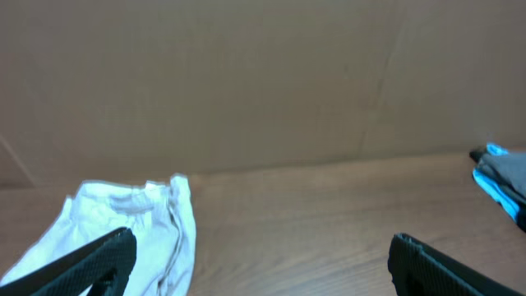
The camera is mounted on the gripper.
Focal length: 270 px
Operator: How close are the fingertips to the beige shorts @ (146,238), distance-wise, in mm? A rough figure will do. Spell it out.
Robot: four hundred forty-five millimetres
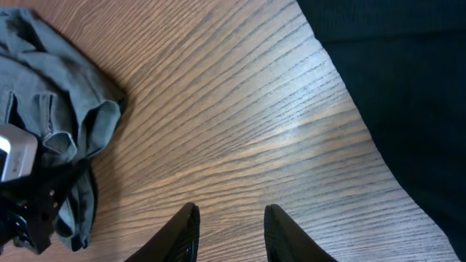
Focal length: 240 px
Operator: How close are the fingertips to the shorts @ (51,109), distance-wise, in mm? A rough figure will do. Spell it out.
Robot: two hundred forty-two millimetres
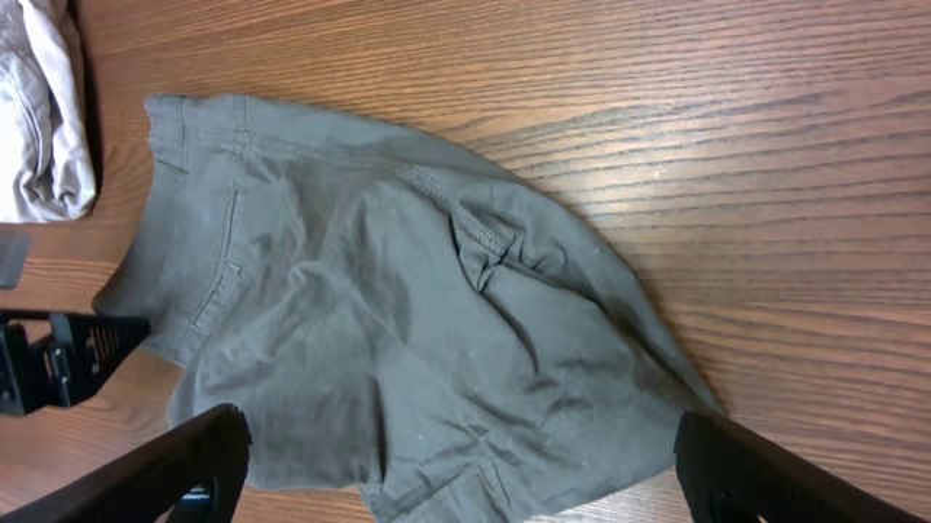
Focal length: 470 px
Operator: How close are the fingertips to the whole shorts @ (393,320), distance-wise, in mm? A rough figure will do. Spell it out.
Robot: two hundred fifty-nine millimetres
